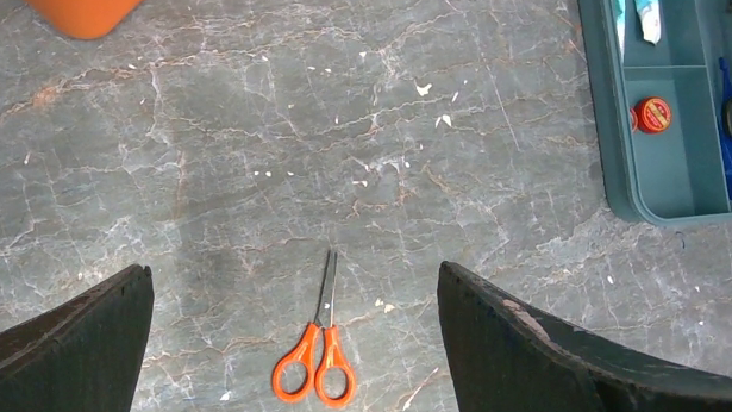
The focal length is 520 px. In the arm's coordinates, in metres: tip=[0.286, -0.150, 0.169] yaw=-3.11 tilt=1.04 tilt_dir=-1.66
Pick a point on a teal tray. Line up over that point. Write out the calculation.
Teal tray: pixel (664, 180)
Where the gripper would land: (242, 282)
Error right in the picture: about 0.301 m
Error up in the picture: about 0.070 m
Picture right, in the arm's axes = (cos(yaw), sin(yaw)) = (cos(-3.11), sin(-3.11)) = (-1.000, -0.032)
Picture up, in the arm's axes = (-sin(yaw), cos(yaw)) = (0.032, -1.000)
Move = error right * picture right + error up * picture up = 0.301 * (-1.000, -0.032) + 0.070 * (0.032, -1.000) = (-0.299, -0.080) m
New position = tip + move = (0.286, -0.150) + (-0.299, -0.080) = (-0.013, -0.230) m
Length of the move = sqrt((-0.299)^2 + (-0.080)^2) = 0.310 m
Lined up before the move (within 0.02 m)? 0.310 >= 0.02, so no
